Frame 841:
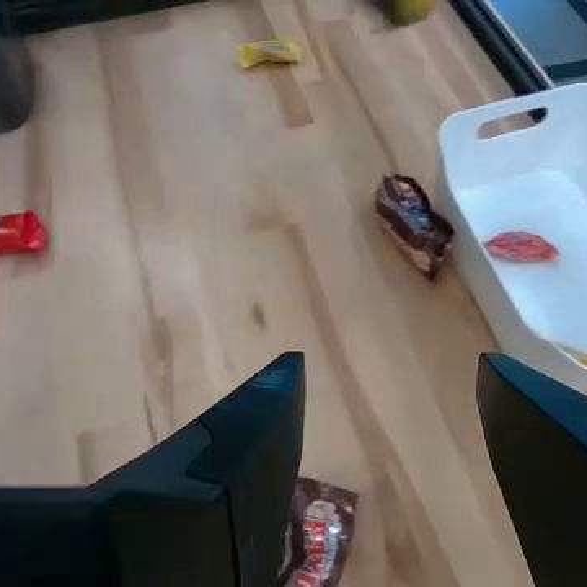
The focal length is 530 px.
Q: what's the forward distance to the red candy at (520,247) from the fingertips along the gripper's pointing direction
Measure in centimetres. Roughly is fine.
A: around 27 centimeters
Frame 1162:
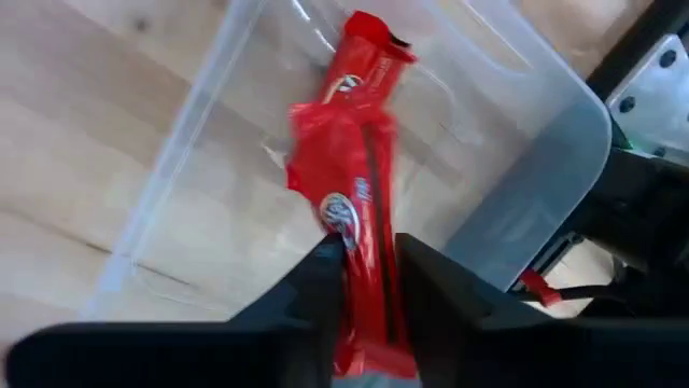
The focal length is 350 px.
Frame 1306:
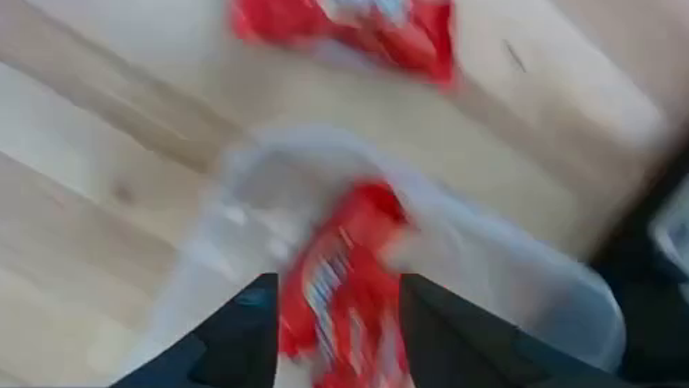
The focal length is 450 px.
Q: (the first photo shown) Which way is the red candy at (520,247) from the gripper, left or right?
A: right
